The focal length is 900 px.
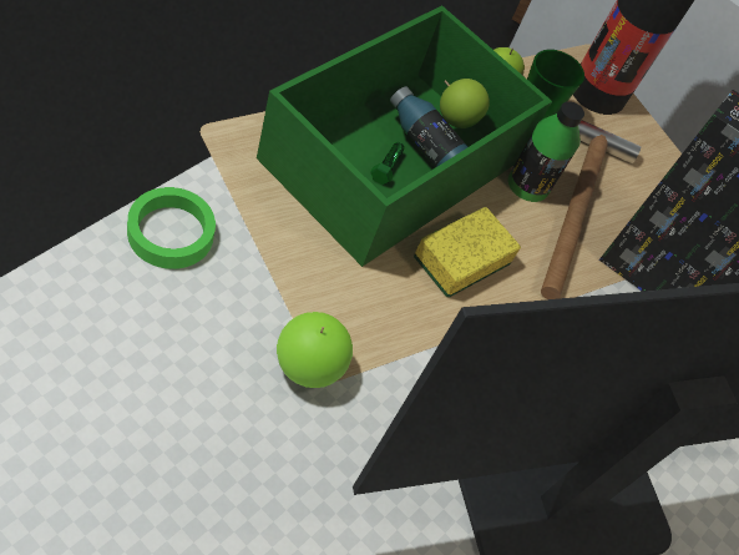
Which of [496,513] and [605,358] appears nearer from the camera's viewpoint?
[605,358]

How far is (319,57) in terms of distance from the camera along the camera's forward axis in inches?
87.14

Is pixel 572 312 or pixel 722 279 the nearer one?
pixel 572 312

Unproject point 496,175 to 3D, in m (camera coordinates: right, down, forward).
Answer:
(0.170, -0.136, 1.206)

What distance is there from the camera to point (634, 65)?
1.253 metres

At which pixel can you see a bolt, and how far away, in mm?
(386,165), 1148 mm

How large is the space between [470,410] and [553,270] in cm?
46.0

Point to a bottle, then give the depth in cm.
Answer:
[547, 154], 112.9 cm

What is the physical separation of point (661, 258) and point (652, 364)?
441 mm

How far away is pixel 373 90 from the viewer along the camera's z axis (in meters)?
1.213

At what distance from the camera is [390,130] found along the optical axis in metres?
1.211

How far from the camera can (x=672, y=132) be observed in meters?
1.559

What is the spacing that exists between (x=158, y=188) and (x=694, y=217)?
0.620m

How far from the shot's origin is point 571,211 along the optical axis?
118.0 centimetres

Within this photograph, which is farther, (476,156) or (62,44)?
(62,44)

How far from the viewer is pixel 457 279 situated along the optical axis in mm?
1054

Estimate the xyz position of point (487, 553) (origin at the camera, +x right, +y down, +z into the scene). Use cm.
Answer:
(11.9, 27.8, 91.0)

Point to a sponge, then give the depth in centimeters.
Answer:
[466, 251], 107.9 centimeters

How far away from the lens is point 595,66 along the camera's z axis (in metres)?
1.284

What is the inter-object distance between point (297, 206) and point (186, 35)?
1.206 m
